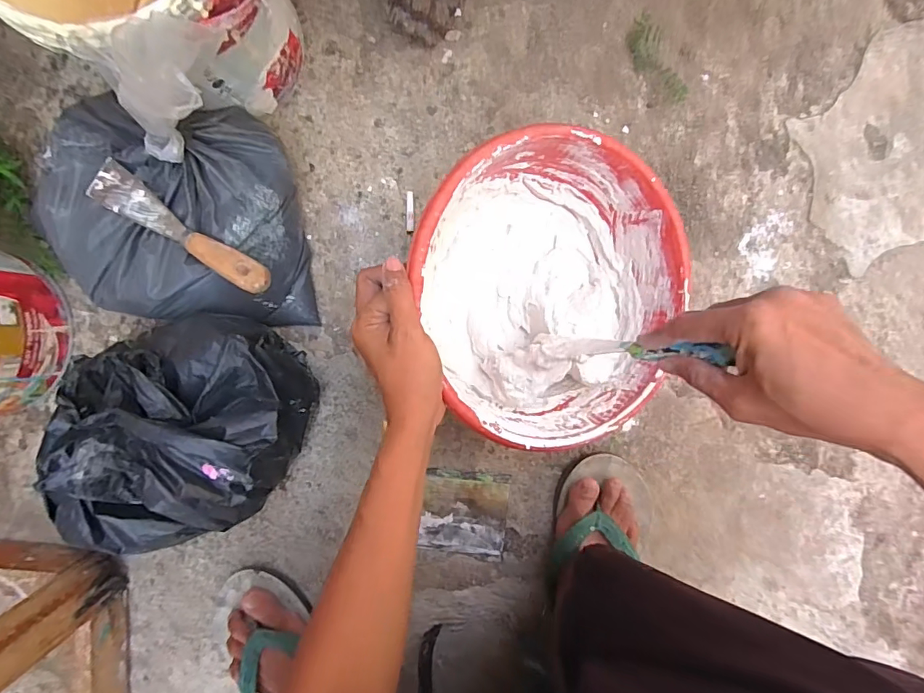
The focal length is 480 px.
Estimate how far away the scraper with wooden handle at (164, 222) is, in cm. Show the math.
Edge pixels: (96, 175), (265, 291)
Physical span ≈ 17.7 cm
Span in the image = sqrt((265 - 96)^2 + (291 - 175)^2) = 205 px
Distance = focal length * physical span / span in the image = 480 * 17.7 / 205 = 41.4 cm
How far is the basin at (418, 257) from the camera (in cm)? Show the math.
Edge pixels: (549, 123), (549, 453)
Physical span ≈ 30.0 cm
Span in the image = 453 - 123 = 330 px
Distance = focal length * physical span / span in the image = 480 * 30.0 / 330 = 43.6 cm
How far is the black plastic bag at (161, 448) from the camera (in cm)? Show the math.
Edge pixels: (44, 434), (307, 434)
Physical span ≈ 24.2 cm
Span in the image = 307 - 44 = 263 px
Distance = focal length * physical span / span in the image = 480 * 24.2 / 263 = 44.2 cm
